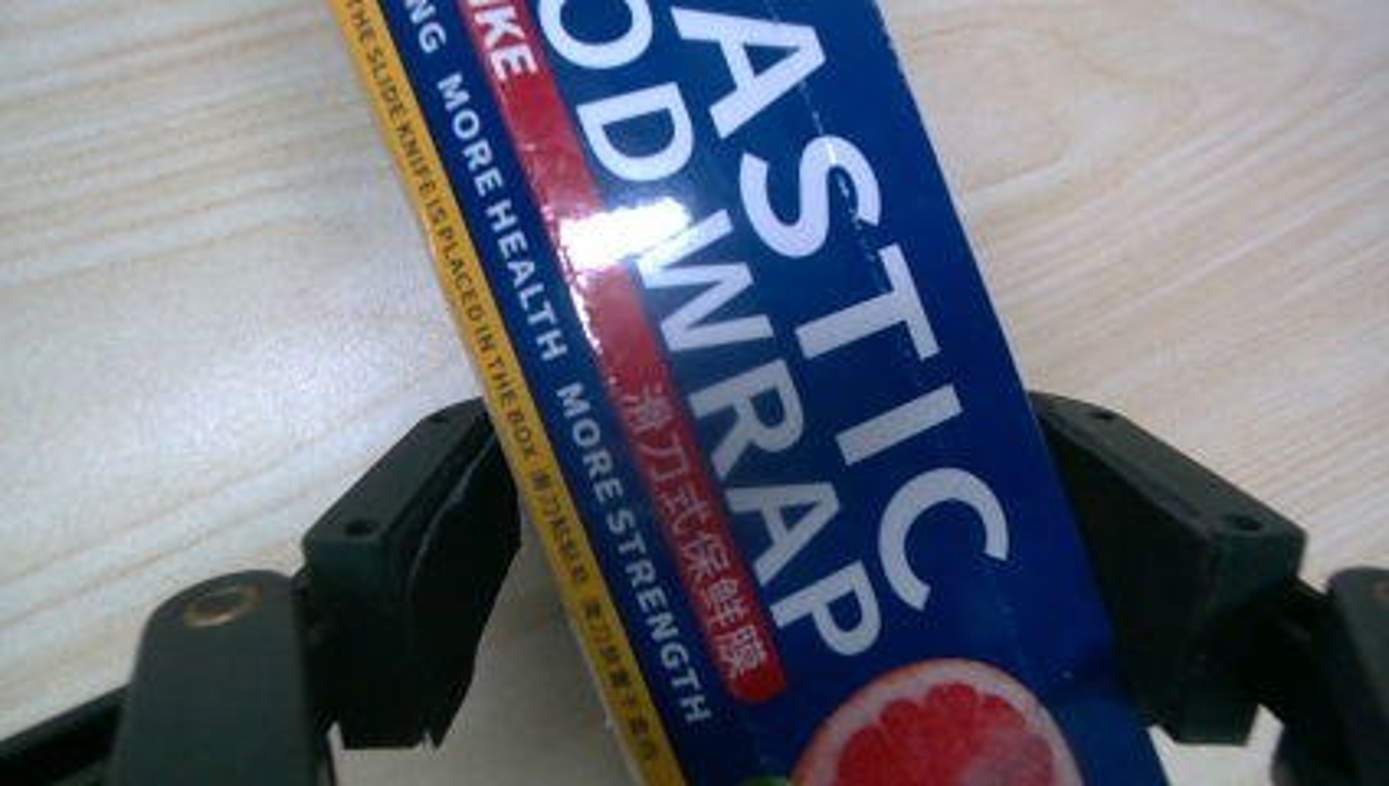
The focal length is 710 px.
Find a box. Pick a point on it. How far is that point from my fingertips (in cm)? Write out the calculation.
Where the fingertips would meet: pixel (755, 440), depth ≈ 11.4 cm
Box: pixel (666, 168), depth ≈ 6.3 cm
Forward = object depth − fingertip depth = 6.3 − 11.4 = -5.1 cm
Right of the fingertips ≈ -1.2 cm
Down from the fingertips ≈ -2.7 cm
Total distance = √(forward² + right² + down²) = √((-5.1)² + (-1.2)² + (-2.7)²) = 5.9 cm
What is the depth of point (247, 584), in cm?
6.2
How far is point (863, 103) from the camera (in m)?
0.069
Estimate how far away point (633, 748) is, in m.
0.063
